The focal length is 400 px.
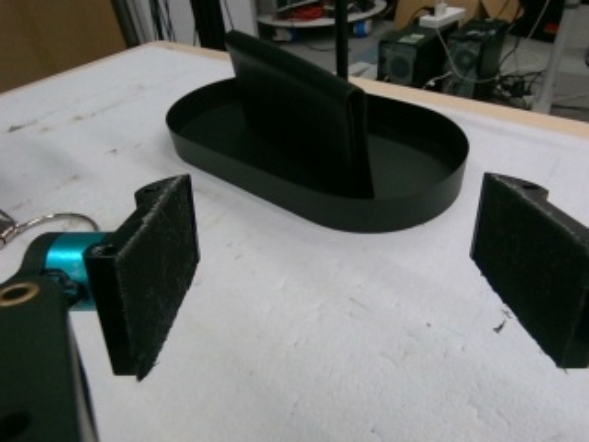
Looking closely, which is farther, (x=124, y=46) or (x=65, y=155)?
(x=124, y=46)

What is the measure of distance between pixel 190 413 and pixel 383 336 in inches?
4.15

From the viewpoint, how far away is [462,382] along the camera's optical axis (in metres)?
0.191

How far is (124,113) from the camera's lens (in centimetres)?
48.8

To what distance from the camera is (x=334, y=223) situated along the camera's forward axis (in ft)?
0.926

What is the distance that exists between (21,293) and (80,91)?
1.955 ft

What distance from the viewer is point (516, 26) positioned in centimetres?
230.2

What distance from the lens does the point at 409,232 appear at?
27.6 centimetres

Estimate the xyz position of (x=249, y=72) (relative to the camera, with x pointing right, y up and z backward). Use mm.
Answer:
(-39, 130, -351)

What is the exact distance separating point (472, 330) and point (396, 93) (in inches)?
14.39

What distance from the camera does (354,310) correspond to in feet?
0.755

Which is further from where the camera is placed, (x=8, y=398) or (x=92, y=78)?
(x=92, y=78)

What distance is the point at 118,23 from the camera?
191.6cm

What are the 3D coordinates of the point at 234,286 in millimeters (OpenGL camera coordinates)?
(-37, -41, -254)

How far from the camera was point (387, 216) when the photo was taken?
0.880 feet

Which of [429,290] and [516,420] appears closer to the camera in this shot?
[516,420]

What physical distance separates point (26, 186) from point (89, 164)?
0.057 meters

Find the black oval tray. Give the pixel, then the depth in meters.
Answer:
(429,197), 0.267 meters
